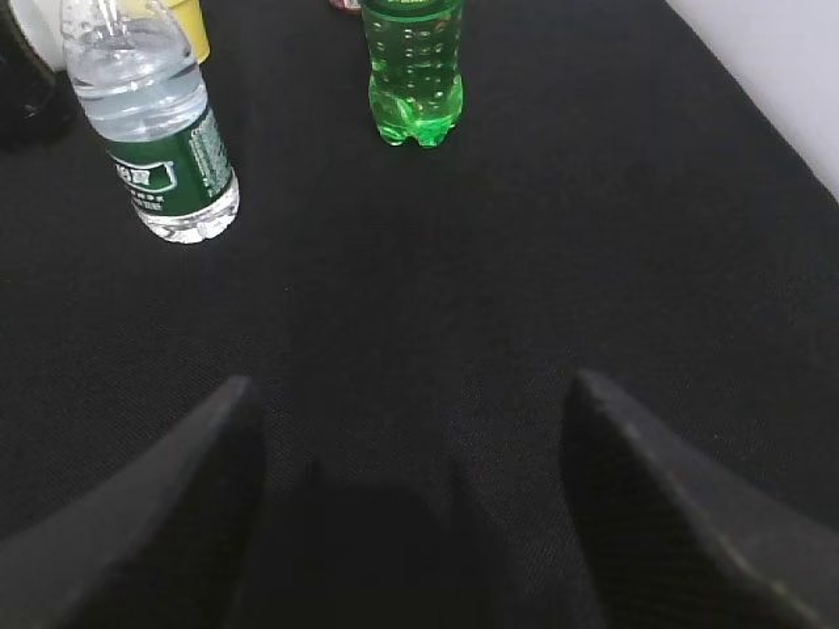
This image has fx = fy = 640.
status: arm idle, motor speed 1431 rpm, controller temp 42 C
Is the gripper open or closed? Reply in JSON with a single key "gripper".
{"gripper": "open"}
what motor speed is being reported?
1431 rpm
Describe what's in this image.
A wrist camera view of a dark surface with a clear water bottle and a green plastic bottle near the top, a few partly visible items behind them, and blurry gripper fingers at the bottom.
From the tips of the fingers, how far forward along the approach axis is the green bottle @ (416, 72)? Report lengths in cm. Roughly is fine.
27 centimeters
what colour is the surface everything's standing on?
Black
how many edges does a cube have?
12 edges
